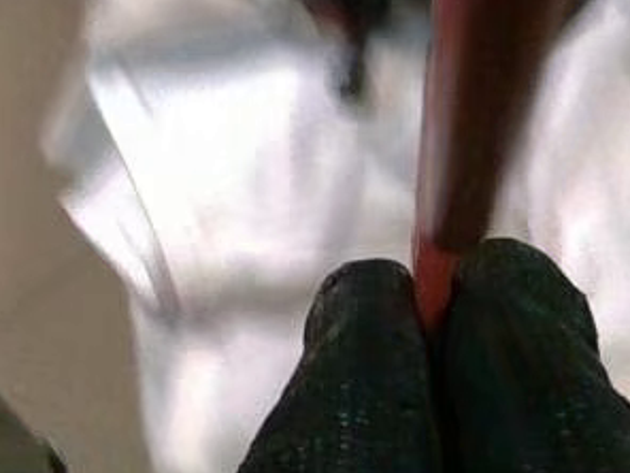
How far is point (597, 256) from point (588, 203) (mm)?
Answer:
19 mm
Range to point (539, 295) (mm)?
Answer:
79 mm
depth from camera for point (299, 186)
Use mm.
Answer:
286 mm
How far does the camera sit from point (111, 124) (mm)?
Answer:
306 mm
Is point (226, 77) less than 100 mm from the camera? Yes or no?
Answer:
no
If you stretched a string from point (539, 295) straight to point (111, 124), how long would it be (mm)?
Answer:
249 mm
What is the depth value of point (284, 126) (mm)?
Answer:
294 mm
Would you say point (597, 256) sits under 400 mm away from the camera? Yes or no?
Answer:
yes
